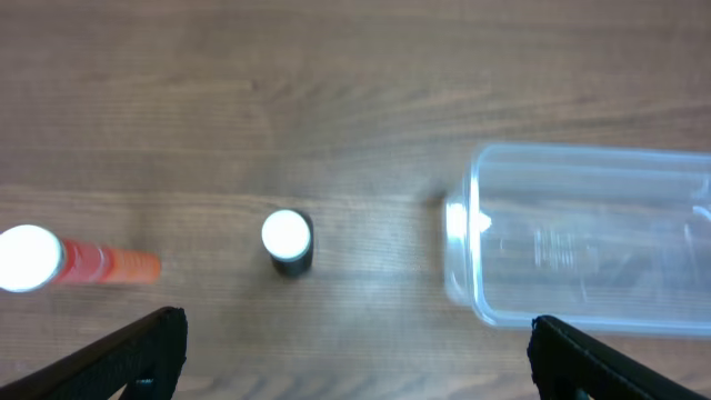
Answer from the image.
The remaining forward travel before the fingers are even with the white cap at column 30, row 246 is 9.2 cm.
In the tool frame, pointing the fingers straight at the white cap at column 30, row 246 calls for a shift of 17.7 cm to the left and 3.5 cm down.
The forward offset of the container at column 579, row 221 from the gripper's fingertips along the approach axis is 24.5 cm.
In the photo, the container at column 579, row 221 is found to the right of the gripper.
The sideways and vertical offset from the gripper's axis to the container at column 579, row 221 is 22.5 cm to the right and 10.6 cm down.
